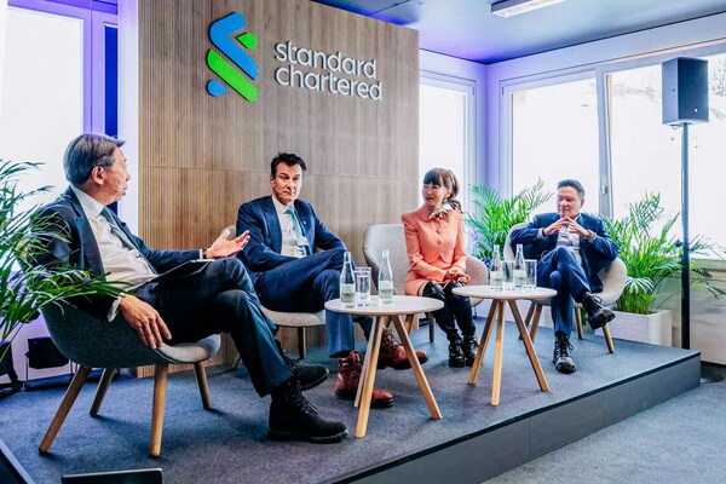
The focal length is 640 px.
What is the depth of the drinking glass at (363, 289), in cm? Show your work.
Endpoints: (362, 267), (364, 306)
True span ≈ 17.7 cm
Apparent span = sqrt((364 - 362)^2 + (306 - 267)^2) = 39 px
Depth = focal length * true span / apparent span = 640 * 17.7 / 39 = 290.5 cm
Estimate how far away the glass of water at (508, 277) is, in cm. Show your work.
Endpoints: (507, 260), (508, 290)
True span ≈ 16.1 cm
Apparent span = sqrt((508 - 507)^2 + (290 - 260)^2) = 30 px
Depth = focal length * true span / apparent span = 640 * 16.1 / 30 = 343.5 cm
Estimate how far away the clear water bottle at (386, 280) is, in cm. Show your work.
Endpoints: (386, 250), (385, 303)
True span ≈ 24.7 cm
Apparent span = sqrt((386 - 385)^2 + (303 - 250)^2) = 53 px
Depth = focal length * true span / apparent span = 640 * 24.7 / 53 = 298.3 cm
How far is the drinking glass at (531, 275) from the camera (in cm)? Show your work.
Endpoints: (530, 259), (530, 288)
True span ≈ 16.3 cm
Apparent span = 288 - 259 = 29 px
Depth = focal length * true span / apparent span = 640 * 16.3 / 29 = 359.7 cm
